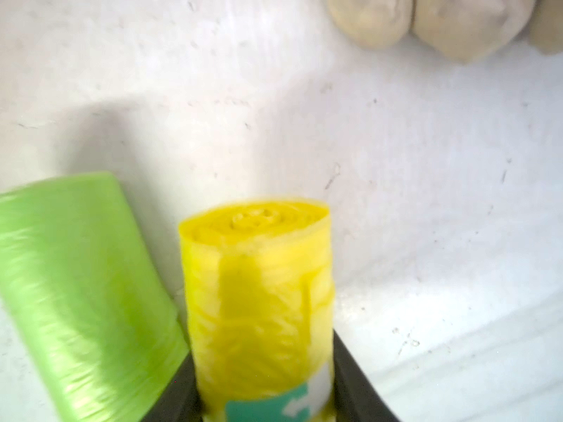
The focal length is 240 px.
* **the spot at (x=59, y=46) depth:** 10.3 cm.
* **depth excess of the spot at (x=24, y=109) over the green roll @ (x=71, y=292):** 2.5 cm.
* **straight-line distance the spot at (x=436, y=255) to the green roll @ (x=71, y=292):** 15.5 cm.
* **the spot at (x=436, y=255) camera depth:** 11.8 cm.
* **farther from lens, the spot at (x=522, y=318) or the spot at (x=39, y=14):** The spot at (x=522, y=318).
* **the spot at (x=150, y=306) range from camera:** 10.3 cm.
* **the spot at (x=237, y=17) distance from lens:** 10.0 cm.
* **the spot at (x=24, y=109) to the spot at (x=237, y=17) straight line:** 11.3 cm.
